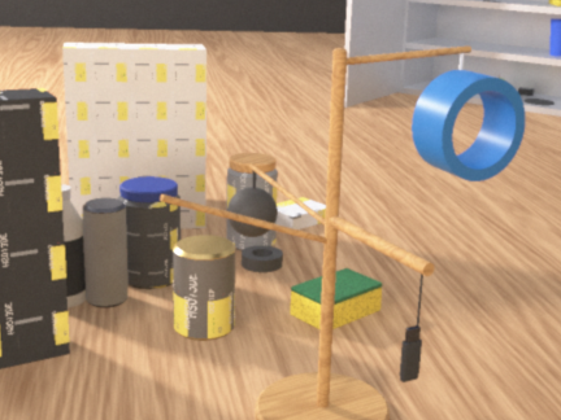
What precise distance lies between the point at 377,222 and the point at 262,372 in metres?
0.556

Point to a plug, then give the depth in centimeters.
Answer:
(411, 354), 66.9 centimeters

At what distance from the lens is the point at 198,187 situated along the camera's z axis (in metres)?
1.345

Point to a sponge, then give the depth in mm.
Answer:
(348,302), 1033 mm

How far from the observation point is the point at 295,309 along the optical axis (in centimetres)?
105.3

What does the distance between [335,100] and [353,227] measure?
11.5cm

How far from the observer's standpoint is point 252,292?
44.52 inches

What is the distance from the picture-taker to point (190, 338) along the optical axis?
99.6cm

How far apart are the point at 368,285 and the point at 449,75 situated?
14.42 inches

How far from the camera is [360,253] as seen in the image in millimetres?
1280

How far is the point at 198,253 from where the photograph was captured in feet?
3.159

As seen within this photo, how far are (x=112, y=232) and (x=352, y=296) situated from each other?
12.20 inches

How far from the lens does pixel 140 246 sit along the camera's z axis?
3.630 ft

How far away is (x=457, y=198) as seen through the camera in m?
1.566

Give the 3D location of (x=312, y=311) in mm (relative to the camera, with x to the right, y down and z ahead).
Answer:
(40, 127, 1029)

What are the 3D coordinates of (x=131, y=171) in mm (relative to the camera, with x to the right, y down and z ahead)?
(-234, -61, 1317)

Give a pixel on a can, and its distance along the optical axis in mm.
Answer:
(204, 287), 968 mm
